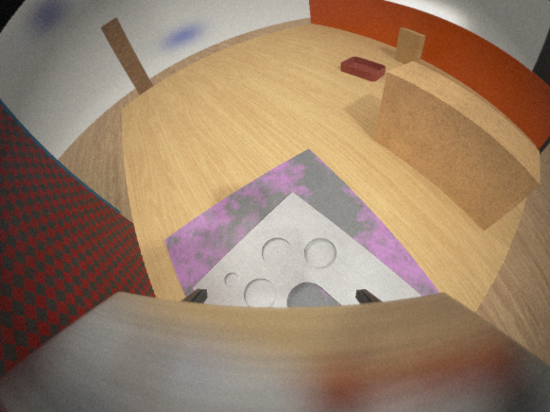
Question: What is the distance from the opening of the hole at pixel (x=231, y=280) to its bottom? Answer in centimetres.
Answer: approx. 0.3cm

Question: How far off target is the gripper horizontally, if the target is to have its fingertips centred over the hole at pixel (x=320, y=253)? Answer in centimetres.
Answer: approx. 6.2cm

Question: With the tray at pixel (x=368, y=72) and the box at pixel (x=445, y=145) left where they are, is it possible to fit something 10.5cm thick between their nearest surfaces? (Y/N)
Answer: Y

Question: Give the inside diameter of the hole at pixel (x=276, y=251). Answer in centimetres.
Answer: approx. 3.3cm

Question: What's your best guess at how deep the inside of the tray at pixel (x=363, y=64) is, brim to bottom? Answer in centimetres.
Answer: approx. 1.8cm

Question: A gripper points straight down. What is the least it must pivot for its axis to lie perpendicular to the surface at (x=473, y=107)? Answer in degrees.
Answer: approx. 0 deg

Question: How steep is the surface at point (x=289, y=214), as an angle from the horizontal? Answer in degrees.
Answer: approx. 0 deg

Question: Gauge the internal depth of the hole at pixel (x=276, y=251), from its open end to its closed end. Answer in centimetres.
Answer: approx. 0.4cm

